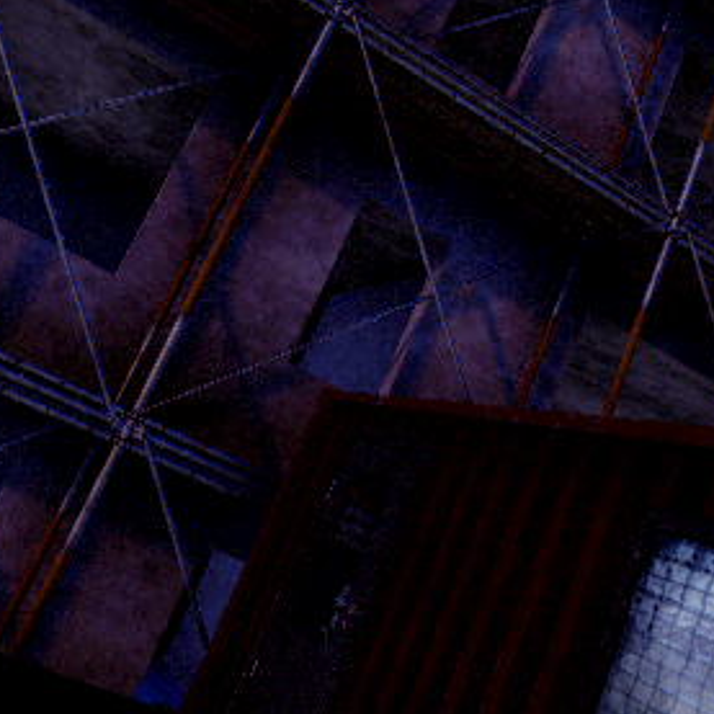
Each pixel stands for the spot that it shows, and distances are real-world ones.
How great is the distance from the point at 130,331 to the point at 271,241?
1.73m

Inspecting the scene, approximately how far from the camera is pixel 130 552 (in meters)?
8.05

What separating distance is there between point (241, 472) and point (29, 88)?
8.75 m

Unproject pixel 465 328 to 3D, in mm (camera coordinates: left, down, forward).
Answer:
(-1214, -363, 9394)

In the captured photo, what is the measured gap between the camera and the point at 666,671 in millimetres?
2714

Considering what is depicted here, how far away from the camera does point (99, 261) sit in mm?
15558

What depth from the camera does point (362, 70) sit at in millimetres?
7962

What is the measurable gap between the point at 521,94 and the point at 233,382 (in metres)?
4.87

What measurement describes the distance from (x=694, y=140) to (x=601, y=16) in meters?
4.44

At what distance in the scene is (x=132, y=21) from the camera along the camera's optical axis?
801 cm

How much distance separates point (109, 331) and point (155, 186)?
299 inches

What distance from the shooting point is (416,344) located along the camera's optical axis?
917 cm

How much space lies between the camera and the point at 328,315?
16808 mm

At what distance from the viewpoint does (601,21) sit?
33.3 ft

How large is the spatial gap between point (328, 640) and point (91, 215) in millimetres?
12583

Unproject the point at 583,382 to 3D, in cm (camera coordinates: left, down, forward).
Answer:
(-415, 40, 1540)

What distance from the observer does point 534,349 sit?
973 cm

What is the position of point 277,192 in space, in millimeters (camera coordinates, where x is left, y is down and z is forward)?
(854, -1775, 8573)
